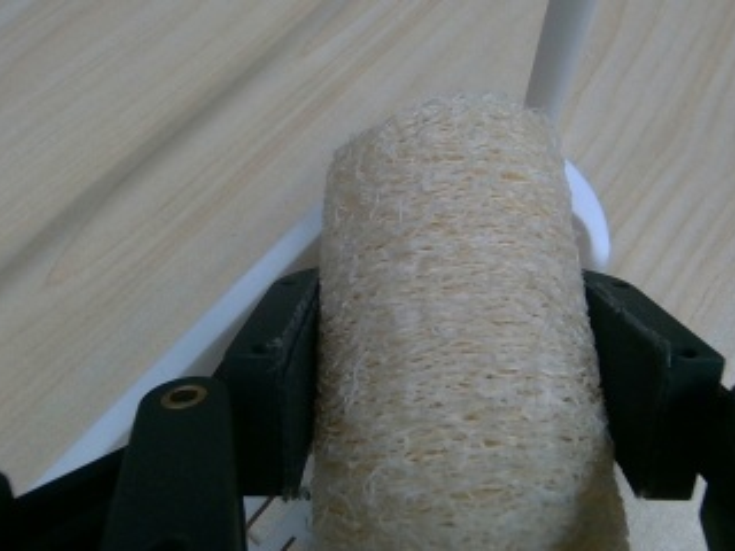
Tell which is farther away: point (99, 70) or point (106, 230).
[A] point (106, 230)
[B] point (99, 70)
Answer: B
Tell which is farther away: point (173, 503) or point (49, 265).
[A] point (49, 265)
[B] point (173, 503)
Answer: A
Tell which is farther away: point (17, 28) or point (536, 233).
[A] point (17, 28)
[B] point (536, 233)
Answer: A
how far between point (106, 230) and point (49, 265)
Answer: 1.7 cm
